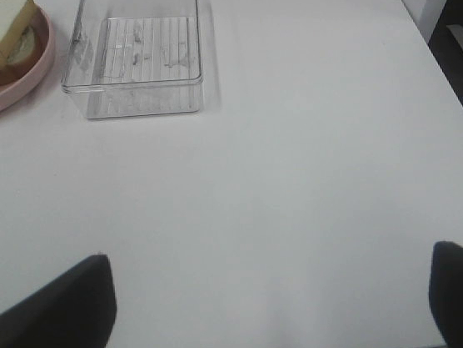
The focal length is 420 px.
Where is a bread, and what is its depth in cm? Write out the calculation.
Position in the image: (27, 52)
Opposite edges: (11, 53), (32, 66)
Size in pixels = √((32 - 11)² + (66 - 53)²) = 25 px
Physical size ≈ 2.7 cm
Depth = focal length × physical size / size in pixels = 420 × 2.7 / 25 = 45.4 cm
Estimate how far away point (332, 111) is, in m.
0.45
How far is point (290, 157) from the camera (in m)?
0.41
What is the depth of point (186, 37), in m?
0.52
